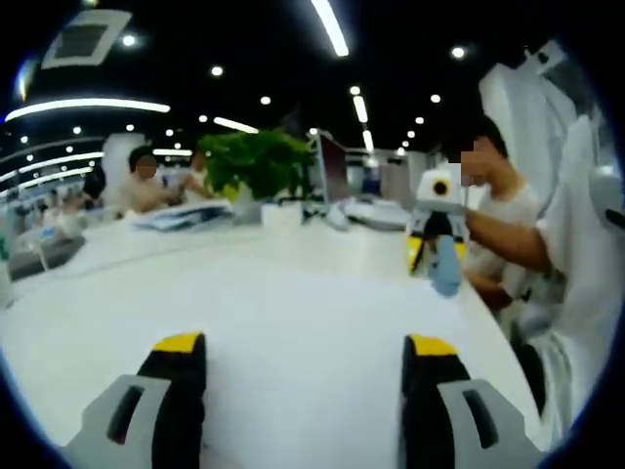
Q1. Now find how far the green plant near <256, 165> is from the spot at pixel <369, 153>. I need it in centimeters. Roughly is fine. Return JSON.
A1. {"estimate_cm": 568}

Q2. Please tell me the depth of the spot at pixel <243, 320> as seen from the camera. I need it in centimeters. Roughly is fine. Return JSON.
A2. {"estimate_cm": 15}

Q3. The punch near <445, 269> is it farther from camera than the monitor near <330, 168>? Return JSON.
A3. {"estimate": false}

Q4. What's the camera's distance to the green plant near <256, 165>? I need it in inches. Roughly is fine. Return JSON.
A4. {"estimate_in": 18}

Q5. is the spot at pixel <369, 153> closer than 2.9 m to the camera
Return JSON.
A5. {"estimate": false}

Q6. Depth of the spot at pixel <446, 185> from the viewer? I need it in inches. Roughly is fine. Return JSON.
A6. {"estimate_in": 10}

